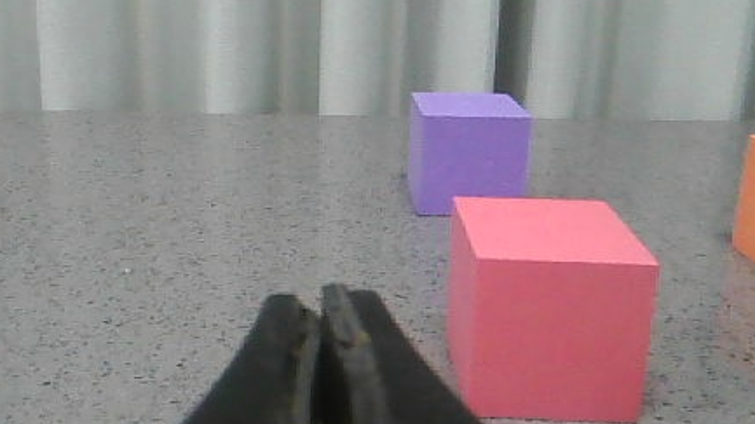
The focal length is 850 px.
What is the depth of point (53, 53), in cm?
69.1
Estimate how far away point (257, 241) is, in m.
0.45
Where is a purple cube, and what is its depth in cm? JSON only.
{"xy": [468, 136], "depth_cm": 47.5}
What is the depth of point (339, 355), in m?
0.10
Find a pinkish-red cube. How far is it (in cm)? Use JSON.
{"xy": [553, 280], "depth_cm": 28.3}
